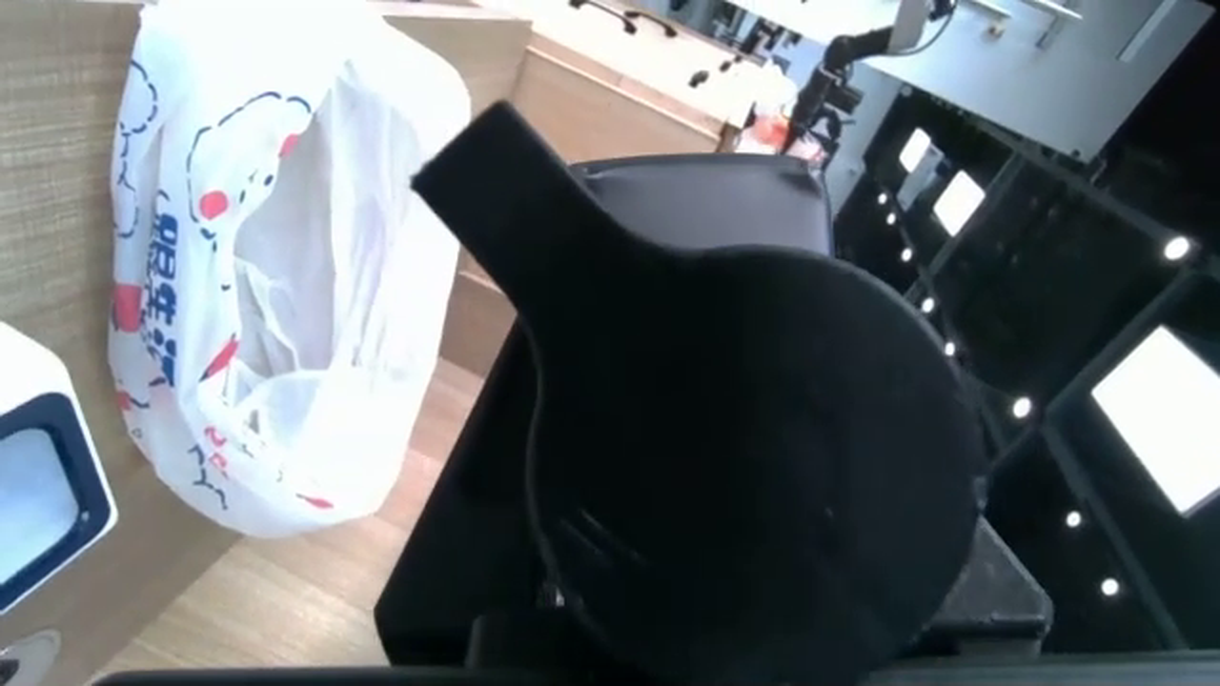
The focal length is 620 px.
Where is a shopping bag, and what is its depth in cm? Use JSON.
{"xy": [267, 326], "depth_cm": 47.0}
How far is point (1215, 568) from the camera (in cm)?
255.6
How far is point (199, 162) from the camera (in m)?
0.27
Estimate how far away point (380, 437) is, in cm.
50.7
